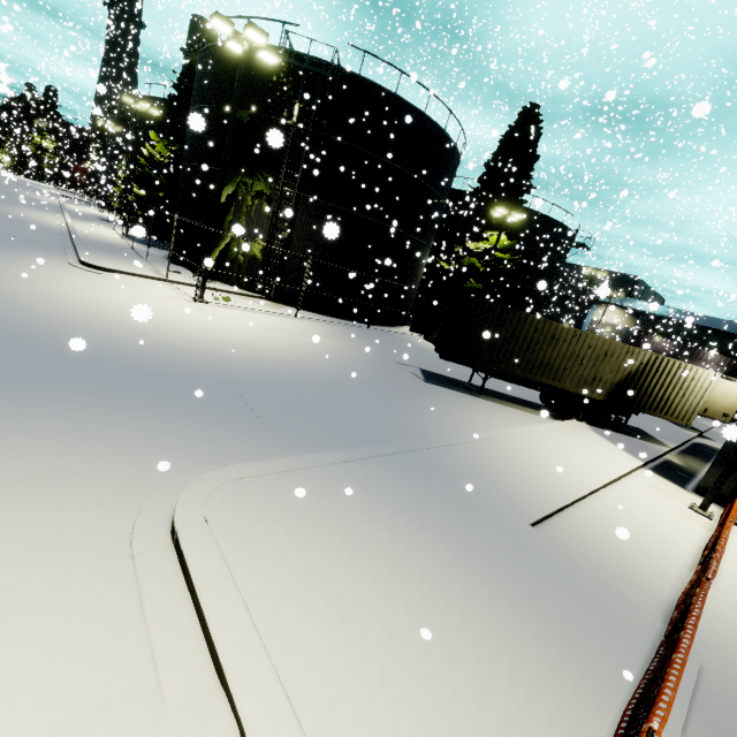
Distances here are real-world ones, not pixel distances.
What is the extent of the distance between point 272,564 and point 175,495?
1.80 m

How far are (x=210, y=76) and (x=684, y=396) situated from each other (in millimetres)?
28066

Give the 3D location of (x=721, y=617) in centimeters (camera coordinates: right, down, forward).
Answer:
(566, 400, 591)

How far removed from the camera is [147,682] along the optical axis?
3.03 metres

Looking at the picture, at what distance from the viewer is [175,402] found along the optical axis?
24.5 ft

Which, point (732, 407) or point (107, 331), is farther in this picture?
point (732, 407)

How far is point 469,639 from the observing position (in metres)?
3.98

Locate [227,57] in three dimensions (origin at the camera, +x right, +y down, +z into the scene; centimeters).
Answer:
(-742, -1639, 1939)

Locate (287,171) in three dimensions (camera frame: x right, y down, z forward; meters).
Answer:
(-4.22, -10.27, 19.17)

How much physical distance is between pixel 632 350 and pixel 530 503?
10.6 meters

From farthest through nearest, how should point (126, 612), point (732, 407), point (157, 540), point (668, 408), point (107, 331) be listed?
point (732, 407) > point (668, 408) > point (107, 331) > point (157, 540) > point (126, 612)

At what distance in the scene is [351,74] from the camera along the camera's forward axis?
18422 millimetres

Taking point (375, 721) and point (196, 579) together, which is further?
point (196, 579)

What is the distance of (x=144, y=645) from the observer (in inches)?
129

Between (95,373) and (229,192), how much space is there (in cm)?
1495

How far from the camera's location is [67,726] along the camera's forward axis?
2.64 meters

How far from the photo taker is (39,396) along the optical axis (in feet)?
20.7

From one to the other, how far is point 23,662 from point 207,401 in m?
5.31

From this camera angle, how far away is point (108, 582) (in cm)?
370

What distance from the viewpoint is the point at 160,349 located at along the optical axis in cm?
988

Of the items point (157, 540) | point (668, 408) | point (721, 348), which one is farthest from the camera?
point (721, 348)

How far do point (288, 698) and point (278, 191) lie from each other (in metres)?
20.9

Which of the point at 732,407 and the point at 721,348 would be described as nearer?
the point at 732,407
